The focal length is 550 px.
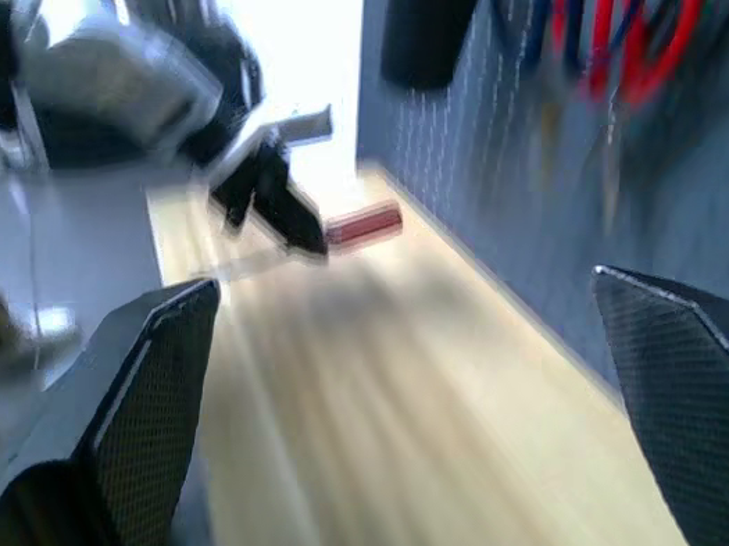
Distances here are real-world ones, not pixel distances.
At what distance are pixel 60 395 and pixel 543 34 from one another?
1.253 ft

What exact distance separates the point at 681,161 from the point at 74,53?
0.36m

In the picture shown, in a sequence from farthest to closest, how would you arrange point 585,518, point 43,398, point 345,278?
point 345,278 → point 585,518 → point 43,398

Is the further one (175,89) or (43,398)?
(175,89)

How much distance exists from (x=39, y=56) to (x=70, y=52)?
17 mm

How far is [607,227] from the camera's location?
383 mm

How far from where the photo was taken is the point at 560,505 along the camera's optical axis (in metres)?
0.33

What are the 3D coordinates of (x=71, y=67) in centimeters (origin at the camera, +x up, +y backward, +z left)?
(12.3, -31.6, 17.5)

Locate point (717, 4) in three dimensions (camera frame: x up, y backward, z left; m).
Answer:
(0.137, -0.272, -0.181)

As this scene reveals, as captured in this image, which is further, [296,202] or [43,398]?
[296,202]

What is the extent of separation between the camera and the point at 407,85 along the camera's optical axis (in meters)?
0.42

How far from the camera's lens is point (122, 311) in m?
0.08

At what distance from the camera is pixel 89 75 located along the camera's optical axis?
0.32 meters

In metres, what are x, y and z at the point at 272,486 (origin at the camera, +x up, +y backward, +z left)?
(-0.129, -0.329, 0.055)

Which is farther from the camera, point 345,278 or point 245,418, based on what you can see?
point 345,278

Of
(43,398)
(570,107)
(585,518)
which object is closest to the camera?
(43,398)

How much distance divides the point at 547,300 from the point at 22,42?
419mm

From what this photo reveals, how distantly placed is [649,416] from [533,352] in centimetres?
37.3

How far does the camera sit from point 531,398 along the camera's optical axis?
40.4 cm

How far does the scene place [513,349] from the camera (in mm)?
448

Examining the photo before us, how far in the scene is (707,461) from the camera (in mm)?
73

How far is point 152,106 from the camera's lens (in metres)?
0.35

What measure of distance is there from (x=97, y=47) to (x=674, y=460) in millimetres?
351
